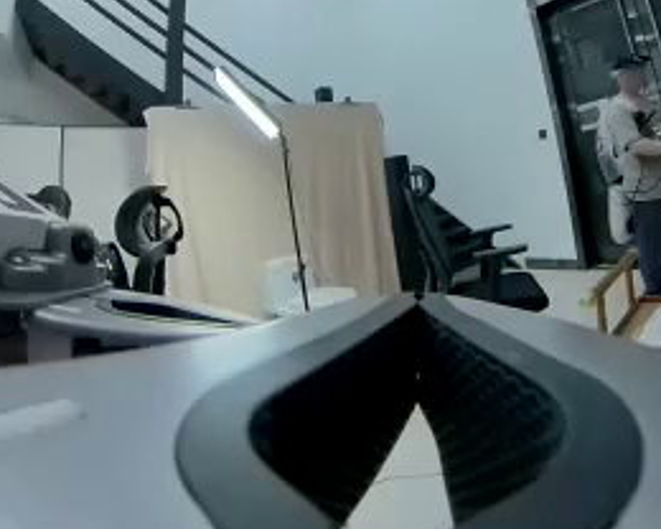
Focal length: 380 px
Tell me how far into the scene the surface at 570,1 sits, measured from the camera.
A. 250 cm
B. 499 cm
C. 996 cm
A
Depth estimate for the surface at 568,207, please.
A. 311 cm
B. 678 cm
A
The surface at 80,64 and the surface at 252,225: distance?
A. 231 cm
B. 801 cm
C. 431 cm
A
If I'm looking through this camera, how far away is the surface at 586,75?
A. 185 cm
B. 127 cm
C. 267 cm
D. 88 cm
C
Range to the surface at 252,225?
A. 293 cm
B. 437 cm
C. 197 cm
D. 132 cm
A
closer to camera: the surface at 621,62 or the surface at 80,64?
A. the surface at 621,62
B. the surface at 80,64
A
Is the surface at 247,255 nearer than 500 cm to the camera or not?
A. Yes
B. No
A
